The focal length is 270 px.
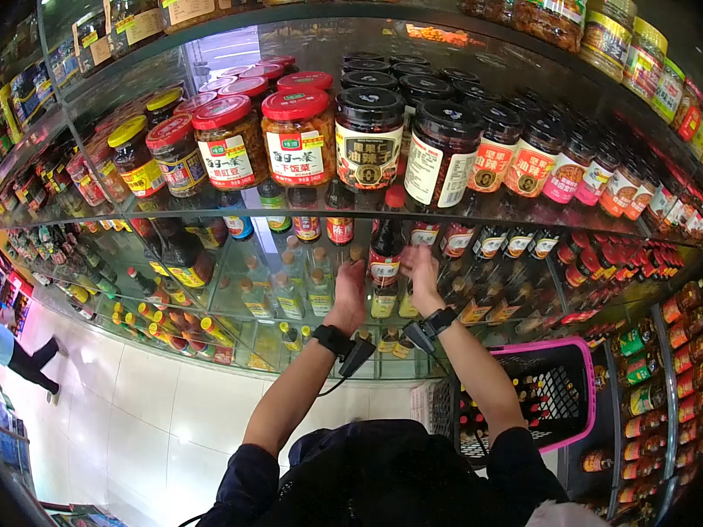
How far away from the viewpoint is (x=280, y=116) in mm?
214

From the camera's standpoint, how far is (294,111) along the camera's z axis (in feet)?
0.706

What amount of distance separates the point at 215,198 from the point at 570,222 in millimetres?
812

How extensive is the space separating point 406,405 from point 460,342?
3.681 feet

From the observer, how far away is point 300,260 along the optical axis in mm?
744

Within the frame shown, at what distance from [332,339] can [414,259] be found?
23.4 centimetres

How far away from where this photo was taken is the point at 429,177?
0.233 meters

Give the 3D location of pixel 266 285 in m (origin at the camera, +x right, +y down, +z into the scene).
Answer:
(-0.243, 0.066, 0.745)

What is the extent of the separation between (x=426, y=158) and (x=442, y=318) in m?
0.295

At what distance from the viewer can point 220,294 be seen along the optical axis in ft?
2.979

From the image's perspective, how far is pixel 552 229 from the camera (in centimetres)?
50.5

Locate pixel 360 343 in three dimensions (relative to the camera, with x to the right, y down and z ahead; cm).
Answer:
(1.4, 12.8, 42.0)

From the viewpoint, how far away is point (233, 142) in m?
0.229

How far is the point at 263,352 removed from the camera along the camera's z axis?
1.145m

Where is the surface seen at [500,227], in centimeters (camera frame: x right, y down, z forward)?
(32.1, -7.3, 51.5)

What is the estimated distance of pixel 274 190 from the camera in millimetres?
543
